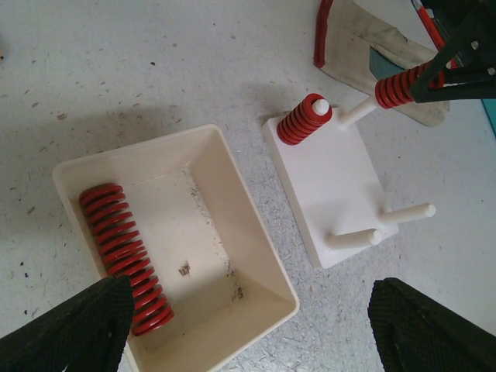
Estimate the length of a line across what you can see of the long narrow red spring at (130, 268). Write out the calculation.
Real span ~ 10.6 cm
Endpoints: (97, 187), (155, 329)
Span in pixels = sqrt((155 - 97)**2 + (329 - 187)**2) = 153 px
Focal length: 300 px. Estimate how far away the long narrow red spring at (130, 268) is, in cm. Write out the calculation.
Depth = focal length * real span / span in pixels = 300 * 10.6 / 153 = 20.8 cm
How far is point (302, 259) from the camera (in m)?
0.30
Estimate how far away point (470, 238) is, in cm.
42.9
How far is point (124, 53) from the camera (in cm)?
27.9
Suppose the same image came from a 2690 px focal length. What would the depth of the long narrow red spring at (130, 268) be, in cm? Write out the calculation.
Depth = focal length * real span / span in pixels = 2690 * 10.6 / 153 = 186.4 cm
